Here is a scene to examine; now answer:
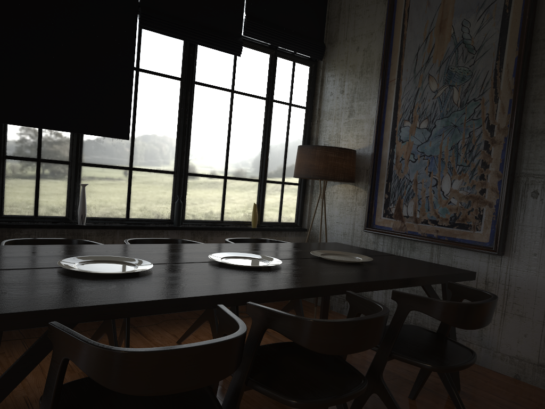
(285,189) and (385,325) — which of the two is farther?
(285,189)

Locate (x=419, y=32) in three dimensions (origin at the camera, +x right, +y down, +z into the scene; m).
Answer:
(1.60, -2.04, 5.15)

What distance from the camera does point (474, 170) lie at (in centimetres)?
462

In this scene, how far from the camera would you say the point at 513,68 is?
4.35m

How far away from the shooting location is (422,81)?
5107mm

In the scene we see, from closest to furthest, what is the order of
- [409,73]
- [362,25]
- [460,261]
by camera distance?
[460,261] → [409,73] → [362,25]

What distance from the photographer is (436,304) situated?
9.10 feet

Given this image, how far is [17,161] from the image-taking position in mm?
4344

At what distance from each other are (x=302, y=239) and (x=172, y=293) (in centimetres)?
430

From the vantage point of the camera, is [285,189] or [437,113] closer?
[437,113]

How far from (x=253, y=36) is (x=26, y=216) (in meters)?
3.24

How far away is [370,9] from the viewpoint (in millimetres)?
5776

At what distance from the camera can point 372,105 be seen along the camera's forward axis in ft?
18.8

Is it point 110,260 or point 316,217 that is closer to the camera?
point 110,260

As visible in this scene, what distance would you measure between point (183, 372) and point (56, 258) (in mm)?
1632

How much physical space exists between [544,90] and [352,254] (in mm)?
2243

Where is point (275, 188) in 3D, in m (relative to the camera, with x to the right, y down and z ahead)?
(0.05, -0.42, 6.25)

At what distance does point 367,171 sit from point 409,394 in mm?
2807

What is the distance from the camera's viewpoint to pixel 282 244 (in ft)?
14.9

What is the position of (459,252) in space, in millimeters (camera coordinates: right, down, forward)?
(1898, 334, 4787)

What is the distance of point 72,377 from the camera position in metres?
3.54

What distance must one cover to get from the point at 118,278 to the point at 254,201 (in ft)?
11.9

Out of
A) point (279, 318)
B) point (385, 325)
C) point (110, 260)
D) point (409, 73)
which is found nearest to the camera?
point (279, 318)
